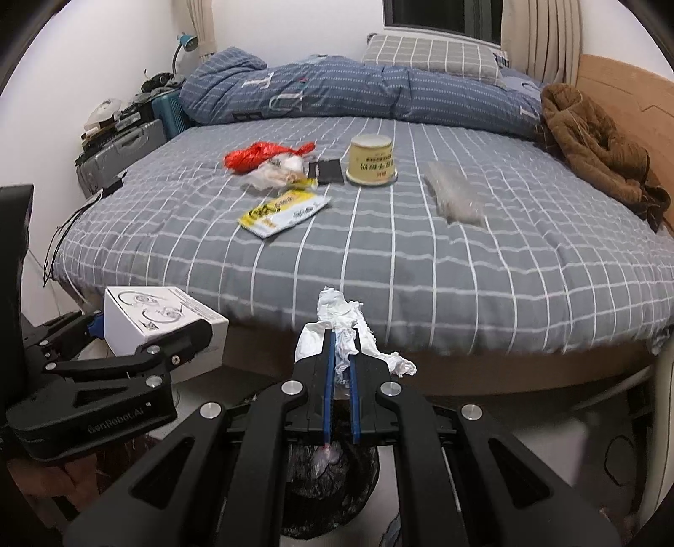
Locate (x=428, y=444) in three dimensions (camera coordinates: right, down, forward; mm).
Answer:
(21, 42, 52)

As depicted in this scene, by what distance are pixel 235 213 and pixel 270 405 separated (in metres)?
0.336

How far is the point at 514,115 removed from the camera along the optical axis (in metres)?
0.697

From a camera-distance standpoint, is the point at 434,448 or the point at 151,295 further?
the point at 151,295

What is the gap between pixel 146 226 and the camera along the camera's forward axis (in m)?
0.352

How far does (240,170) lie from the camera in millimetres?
444

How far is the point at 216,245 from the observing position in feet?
0.979

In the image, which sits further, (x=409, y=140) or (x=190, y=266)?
(x=409, y=140)

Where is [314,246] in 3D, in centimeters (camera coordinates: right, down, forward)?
(-3.2, -3.0, 28.0)

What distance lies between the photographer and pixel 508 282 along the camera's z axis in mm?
248

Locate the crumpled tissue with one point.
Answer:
(343,319)

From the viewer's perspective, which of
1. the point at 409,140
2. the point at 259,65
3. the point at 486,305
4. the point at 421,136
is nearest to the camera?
the point at 486,305

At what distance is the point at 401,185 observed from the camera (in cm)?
39.4

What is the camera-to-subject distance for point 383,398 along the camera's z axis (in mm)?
73

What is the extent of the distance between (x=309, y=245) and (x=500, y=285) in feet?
0.705

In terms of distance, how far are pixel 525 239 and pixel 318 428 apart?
1.173 ft

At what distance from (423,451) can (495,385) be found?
1.385 feet

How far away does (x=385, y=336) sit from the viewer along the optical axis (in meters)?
0.257
